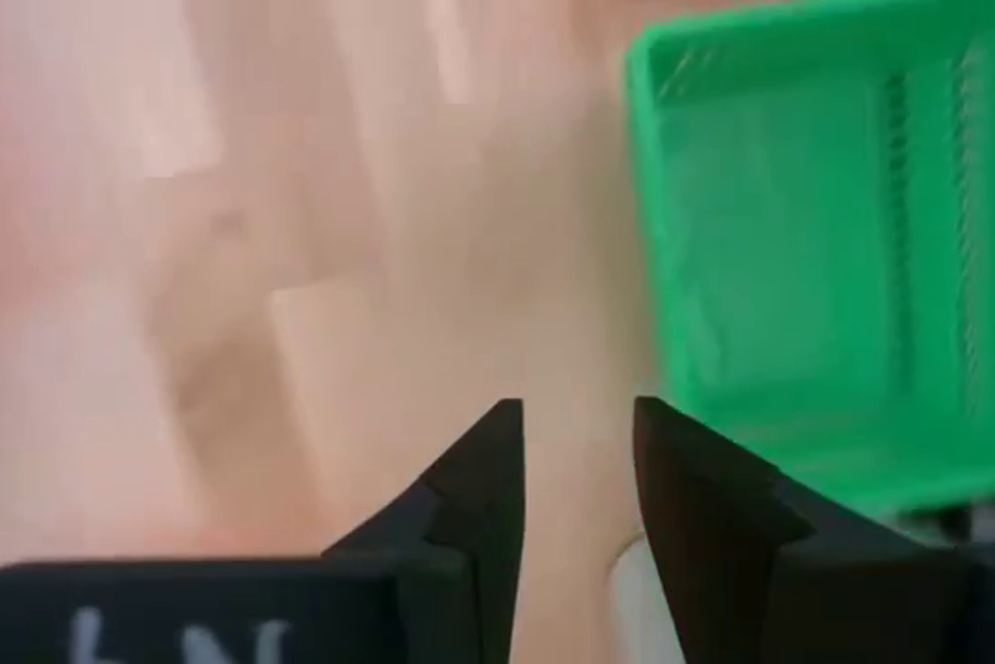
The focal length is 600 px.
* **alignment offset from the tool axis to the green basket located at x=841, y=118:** Right: 4.0 inches and up: 2.1 inches
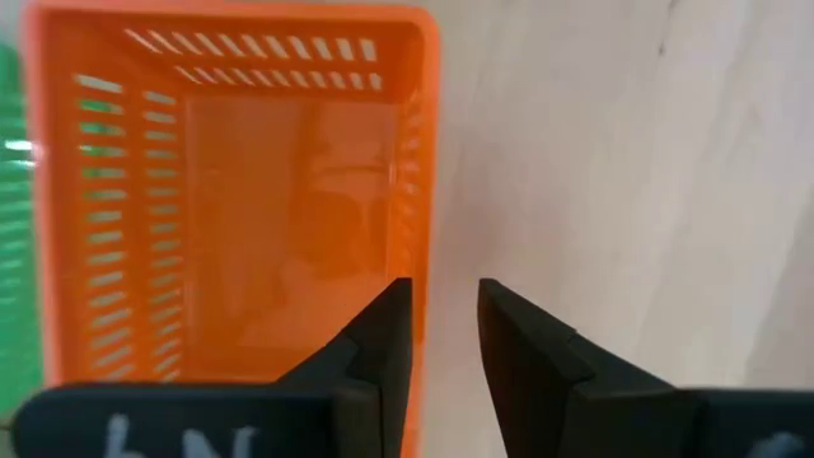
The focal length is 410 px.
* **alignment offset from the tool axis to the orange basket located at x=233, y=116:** Left: 3.1 inches and up: 1.6 inches
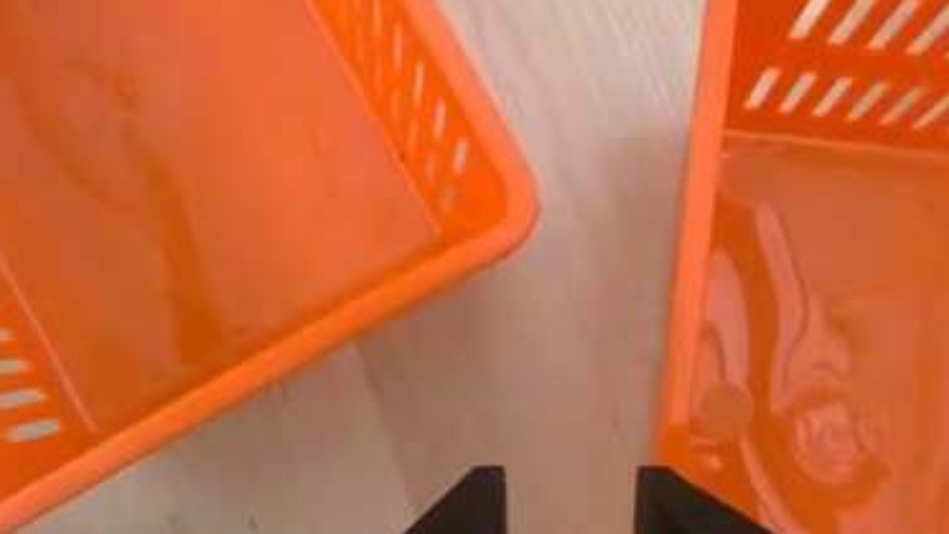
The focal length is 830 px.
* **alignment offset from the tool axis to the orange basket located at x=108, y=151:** Left: 3.7 inches and up: 1.5 inches
